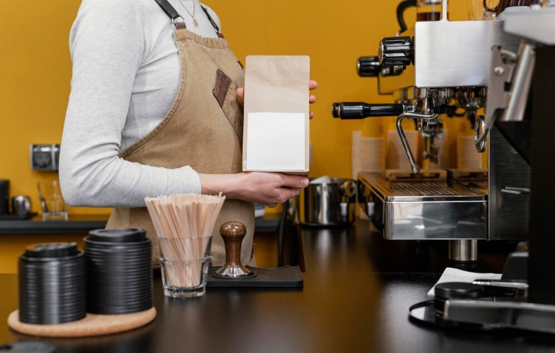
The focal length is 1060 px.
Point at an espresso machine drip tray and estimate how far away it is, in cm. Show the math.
Pixel: (422, 207)
Edges: (358, 196), (486, 217)
Size in pixels = √((486 − 358)² + (217 − 196)²) = 130 px
Real size ≈ 23.3 cm
Distance = focal length × real size / size in pixels = 1060 × 23.3 / 130 = 190.0 cm
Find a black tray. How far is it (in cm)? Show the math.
Pixel: (261, 278)
Edges: (207, 280), (302, 276)
Size in pixels = √((302 − 207)² + (280 − 276)²) = 95 px
Real size ≈ 14.3 cm
Distance = focal length × real size / size in pixels = 1060 × 14.3 / 95 = 159.6 cm
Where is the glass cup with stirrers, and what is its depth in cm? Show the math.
Pixel: (184, 240)
Edges: (183, 297), (184, 194)
Size in pixels = √((184 − 183)² + (297 − 194)²) = 103 px
Real size ≈ 14.2 cm
Distance = focal length × real size / size in pixels = 1060 × 14.2 / 103 = 146.1 cm
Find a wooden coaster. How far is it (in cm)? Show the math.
Pixel: (85, 324)
Edges: (12, 329), (154, 317)
Size in pixels = √((154 − 12)² + (329 − 317)²) = 143 px
Real size ≈ 18.3 cm
Distance = focal length × real size / size in pixels = 1060 × 18.3 / 143 = 135.7 cm
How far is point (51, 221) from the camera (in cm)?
271.4
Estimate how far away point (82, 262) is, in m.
1.353
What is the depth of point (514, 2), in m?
1.835
